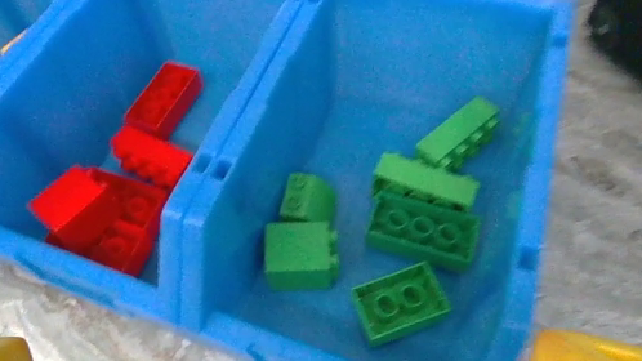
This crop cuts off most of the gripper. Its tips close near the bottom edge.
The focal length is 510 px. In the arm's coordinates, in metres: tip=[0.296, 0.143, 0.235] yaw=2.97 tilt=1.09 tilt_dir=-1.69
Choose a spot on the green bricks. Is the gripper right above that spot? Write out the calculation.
Green bricks: at (411, 226)
Going straight down, the gripper lands: below the picture
Error right in the picture ~ 0.065 m
Error up in the picture ~ 0.133 m
Picture right, in the arm's axes = (cos(yaw), sin(yaw)) = (cos(2.97), sin(2.97)) = (-0.985, 0.171)
Picture up, in the arm's axes = (-sin(yaw), cos(yaw)) = (-0.171, -0.985)
Move = error right * picture right + error up * picture up = 0.065 * (-0.985, 0.171) + 0.133 * (-0.171, -0.985) = (-0.087, -0.120) m
New position = tip + move = (0.296, 0.143) + (-0.087, -0.120) = (0.209, 0.023) m
Distance to move = sqrt((-0.087)**2 + (-0.120)**2) = 0.148 m
Lined up (within 0.02 m)? 0.148 >= 0.02, so no
